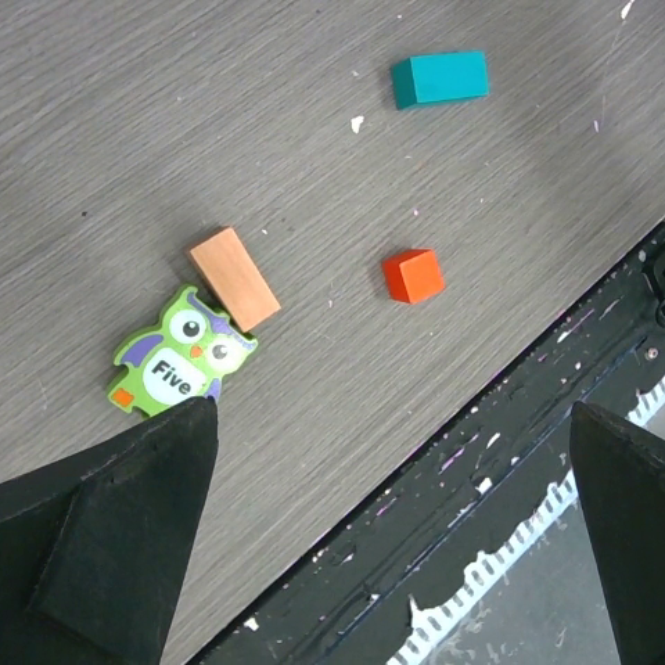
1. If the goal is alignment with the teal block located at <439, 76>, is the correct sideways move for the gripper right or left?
right
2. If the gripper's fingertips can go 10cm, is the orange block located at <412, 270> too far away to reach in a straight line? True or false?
true
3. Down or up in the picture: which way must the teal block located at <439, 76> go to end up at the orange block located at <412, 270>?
down
